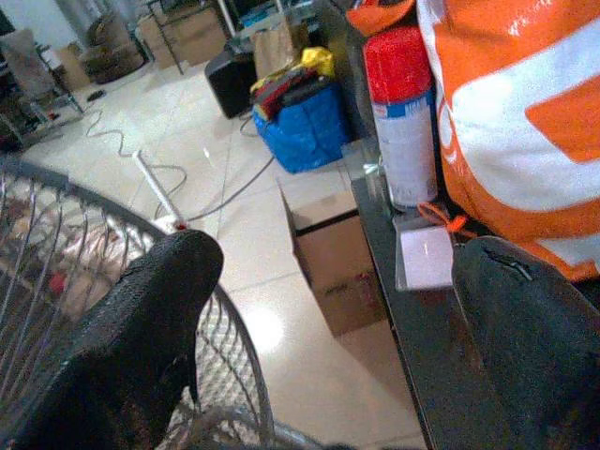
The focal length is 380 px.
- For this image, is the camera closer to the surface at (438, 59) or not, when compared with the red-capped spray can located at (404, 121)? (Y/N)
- Y
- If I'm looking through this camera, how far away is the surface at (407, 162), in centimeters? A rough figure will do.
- Roughly 41 centimeters from the viewpoint.
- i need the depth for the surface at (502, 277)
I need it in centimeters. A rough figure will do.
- That's 8 centimeters.
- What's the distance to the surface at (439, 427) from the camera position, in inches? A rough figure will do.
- About 12 inches.
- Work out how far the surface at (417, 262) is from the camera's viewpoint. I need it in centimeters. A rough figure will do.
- Roughly 41 centimeters from the viewpoint.
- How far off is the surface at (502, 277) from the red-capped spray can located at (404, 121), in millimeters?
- I get 329 millimeters.
